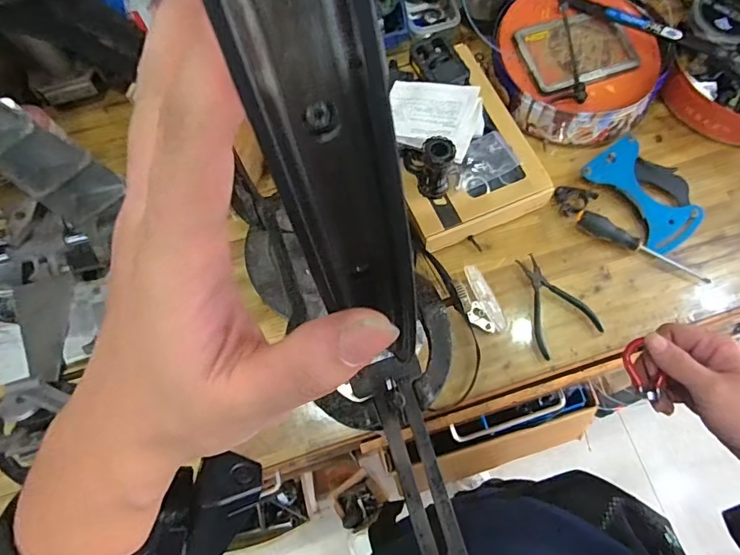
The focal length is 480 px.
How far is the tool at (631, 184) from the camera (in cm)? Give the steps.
Edge pixels: (603, 149), (688, 239)
Actual size parallel to the image plane ≈ 20.1 cm
Apparent size = √((688 − 603)² + (239 − 149)²) = 124 px
Distance = focal length × actual size ÷ apparent size = 480 × 20.1 ÷ 124 = 77.8 cm
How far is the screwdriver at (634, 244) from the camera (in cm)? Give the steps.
Edge pixels: (577, 216), (711, 283)
Actual size parallel to the image plane ≈ 23.6 cm
Apparent size = √((711 − 577)² + (283 − 216)²) = 150 px
Distance = focal length × actual size ÷ apparent size = 480 × 23.6 ÷ 150 = 75.5 cm
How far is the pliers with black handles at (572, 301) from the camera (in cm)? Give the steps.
Edge pixels: (518, 260), (603, 332)
Actual size parallel to the image plane ≈ 16.9 cm
Apparent size = √((603 − 518)² + (332 − 260)²) = 111 px
Distance = focal length × actual size ÷ apparent size = 480 × 16.9 ÷ 111 = 73.1 cm
